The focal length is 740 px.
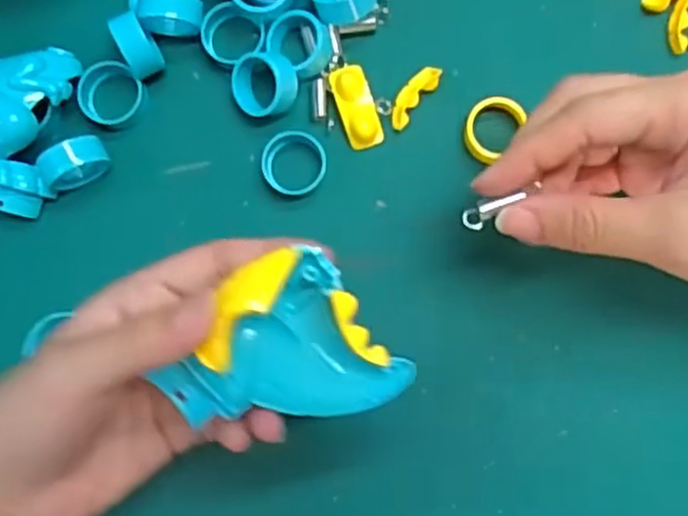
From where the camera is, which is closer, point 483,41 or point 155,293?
point 155,293

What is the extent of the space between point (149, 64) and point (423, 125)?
11.1 cm

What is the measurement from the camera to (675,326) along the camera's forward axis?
28.0cm

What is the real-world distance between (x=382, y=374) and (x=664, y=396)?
0.122 meters

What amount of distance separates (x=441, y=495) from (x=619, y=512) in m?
0.070

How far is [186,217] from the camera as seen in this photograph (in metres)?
0.309

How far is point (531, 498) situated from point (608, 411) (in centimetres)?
4.6

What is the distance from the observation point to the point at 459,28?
0.311 m

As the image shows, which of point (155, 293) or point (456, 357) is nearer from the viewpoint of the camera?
point (155, 293)

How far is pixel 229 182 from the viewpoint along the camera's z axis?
0.305 meters

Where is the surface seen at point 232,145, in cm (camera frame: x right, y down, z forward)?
(-4.5, -4.6, 30.5)

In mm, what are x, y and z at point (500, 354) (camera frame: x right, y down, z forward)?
(63, 38, 294)

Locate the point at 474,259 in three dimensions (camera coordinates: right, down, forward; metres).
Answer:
(0.053, 0.001, 0.298)

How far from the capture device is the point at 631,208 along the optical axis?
22.3cm

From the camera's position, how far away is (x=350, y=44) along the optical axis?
12.10 inches

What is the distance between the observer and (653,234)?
221mm

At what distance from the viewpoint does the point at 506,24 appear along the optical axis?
1.016 feet

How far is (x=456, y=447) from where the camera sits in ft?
0.965

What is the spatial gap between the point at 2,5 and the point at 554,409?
282mm

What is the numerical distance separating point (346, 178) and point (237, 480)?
0.411 ft
